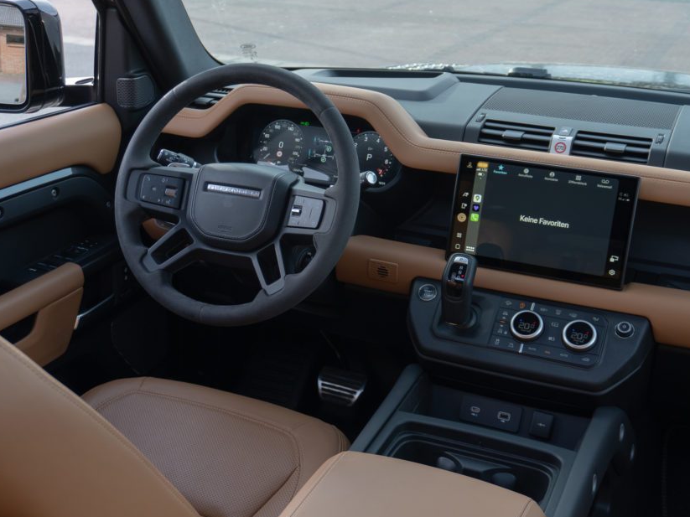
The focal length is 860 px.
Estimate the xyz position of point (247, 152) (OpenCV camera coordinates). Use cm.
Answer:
(-29, -32, 257)

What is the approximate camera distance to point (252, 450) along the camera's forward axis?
1902mm

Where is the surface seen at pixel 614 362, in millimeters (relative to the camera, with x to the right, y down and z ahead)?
(637, 245, 2025)

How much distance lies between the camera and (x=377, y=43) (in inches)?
115

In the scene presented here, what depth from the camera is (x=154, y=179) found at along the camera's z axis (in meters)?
2.01

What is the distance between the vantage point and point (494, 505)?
1.31m

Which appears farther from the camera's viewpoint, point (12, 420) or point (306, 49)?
point (306, 49)

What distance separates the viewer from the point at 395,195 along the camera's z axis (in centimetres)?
233

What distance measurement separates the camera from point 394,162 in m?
2.33

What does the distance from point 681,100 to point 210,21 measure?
4.88 ft

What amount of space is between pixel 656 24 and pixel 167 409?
187 centimetres

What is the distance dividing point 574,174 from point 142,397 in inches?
45.5

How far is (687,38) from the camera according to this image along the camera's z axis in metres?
2.56

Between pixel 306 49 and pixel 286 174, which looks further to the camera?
pixel 306 49

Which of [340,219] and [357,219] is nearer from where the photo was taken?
[340,219]

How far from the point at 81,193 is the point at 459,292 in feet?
3.68

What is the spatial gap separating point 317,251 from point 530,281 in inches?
24.3

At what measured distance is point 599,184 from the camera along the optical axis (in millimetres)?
2014

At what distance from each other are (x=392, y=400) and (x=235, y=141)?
969 millimetres

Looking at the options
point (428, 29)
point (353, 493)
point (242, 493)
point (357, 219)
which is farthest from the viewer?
point (428, 29)

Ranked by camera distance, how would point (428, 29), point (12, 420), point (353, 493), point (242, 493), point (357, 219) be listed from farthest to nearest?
point (428, 29)
point (357, 219)
point (242, 493)
point (353, 493)
point (12, 420)

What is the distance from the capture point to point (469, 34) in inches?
113

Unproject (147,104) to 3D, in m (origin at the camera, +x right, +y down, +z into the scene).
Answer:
(-0.61, -0.48, 2.65)
